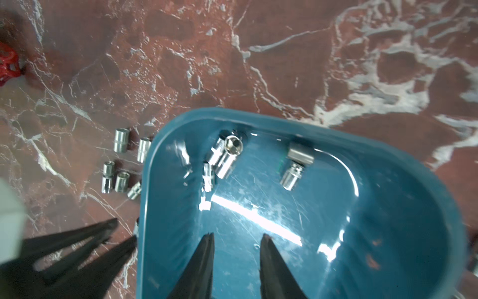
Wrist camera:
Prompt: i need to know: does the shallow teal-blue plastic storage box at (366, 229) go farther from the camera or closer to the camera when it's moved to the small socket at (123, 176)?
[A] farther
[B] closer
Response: A

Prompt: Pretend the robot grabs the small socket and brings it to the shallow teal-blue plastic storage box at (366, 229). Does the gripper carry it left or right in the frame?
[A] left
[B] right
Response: B

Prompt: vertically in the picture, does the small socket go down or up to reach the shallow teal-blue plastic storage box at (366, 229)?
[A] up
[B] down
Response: B

